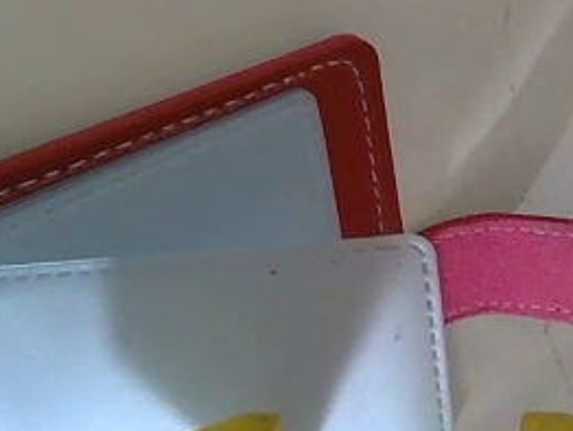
real distance point (256,193) to point (106,9) = 3.2 centimeters
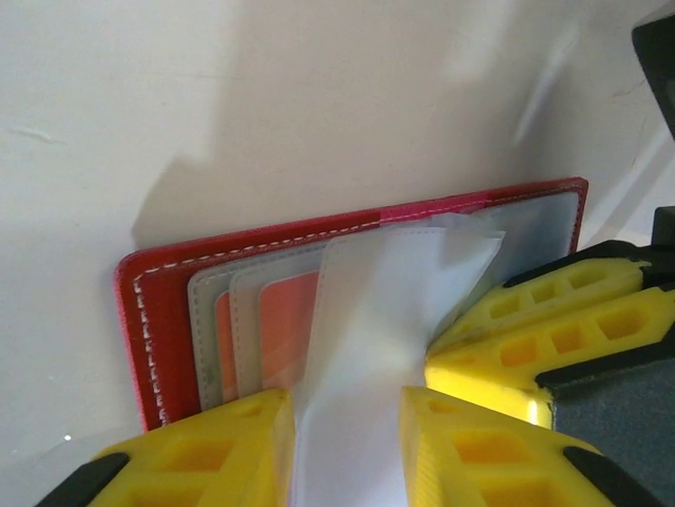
real distance point (264,344) to point (525,269) = 10.4 centimeters
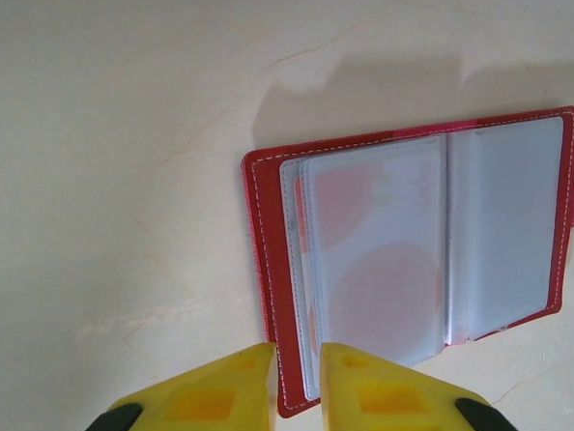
real distance point (417,92) to point (330,22) = 4.3 centimeters
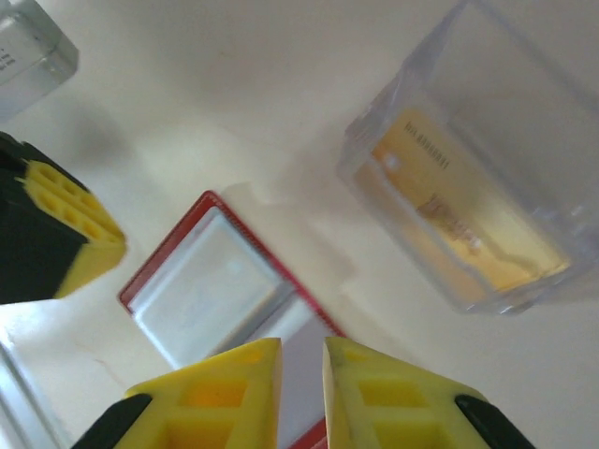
real distance point (503,318) to point (153,320) = 20.4 centimeters
